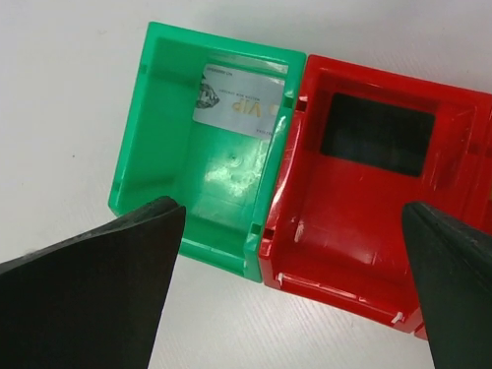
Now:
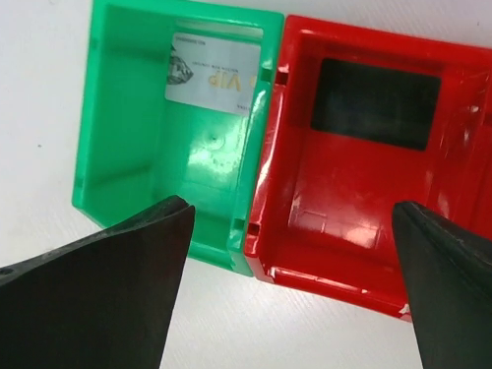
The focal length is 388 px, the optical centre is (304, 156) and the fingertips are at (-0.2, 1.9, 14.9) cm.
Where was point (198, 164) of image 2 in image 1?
[217, 180]
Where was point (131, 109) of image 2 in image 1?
[165, 126]
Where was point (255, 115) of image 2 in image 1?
[276, 136]
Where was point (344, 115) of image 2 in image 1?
[351, 143]
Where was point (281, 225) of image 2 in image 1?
[290, 237]
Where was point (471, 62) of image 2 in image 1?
[459, 102]
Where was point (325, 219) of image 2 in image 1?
[329, 235]
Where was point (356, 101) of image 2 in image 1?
[361, 132]
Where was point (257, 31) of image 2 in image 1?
[279, 67]
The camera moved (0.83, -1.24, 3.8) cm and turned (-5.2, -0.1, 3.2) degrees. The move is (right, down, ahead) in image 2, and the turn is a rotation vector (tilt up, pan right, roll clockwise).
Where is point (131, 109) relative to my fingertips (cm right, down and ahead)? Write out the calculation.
Match in image 1: (165, 126)
Lens distortion: small
With the camera's turn undone = (165, 126) rotated by (5.2, 0.1, -3.2) degrees = (162, 98)
Parallax in x = 162 - 131 = 31 px
Pixels from centre = 162 - 304 = -142 px
Depth = (focal length * move right - pixels from centre * move ahead) / parallax = (388 * 0.83 - (-142) * 3.8) / 31 = (322.04 - (-539.6)) / 31 = 861.64 / 31 = 27.8 cm
Right of the camera ~ -12.6 cm
Down from the camera ~ -3.4 cm
Offset = (right, down, depth) - fingertips = (-12.6, -3.4, 27.8) - (-0.2, 1.9, 14.9) = (-12.4, -5.3, 12.9) cm
Is that point where the fingertips would close? no
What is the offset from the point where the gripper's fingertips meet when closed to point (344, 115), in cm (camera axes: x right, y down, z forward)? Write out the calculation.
Match in image 1: (351, 143)
Lens distortion: small
With the camera's turn undone = (351, 143) rotated by (5.2, 0.1, -3.2) degrees = (350, 105)
Parallax in y = 105 - 115 = -10 px
Pixels from centre = 105 - 156 = -51 px
Depth = (focal length * move down - pixels from centre * move ahead) / parallax = (388 * (-1.24) - (-51) * 3.8) / (-10) = (-481.12 - (-193.8)) / (-10) = -287.32 / (-10) = 28.7 cm
Right of the camera = (x - centre x) * depth / focal length = (344 - 304) * 28.7 / 388 = 3.0 cm
Down from the camera = (y - centre y) * depth / focal length = (115 - 156) * 28.7 / 388 = -3.0 cm
Offset = (right, down, depth) - fingertips = (3.0, -3.0, 28.7) - (-0.2, 1.9, 14.9) = (3.2, -4.9, 13.8) cm
Is that point where the fingertips would close? no
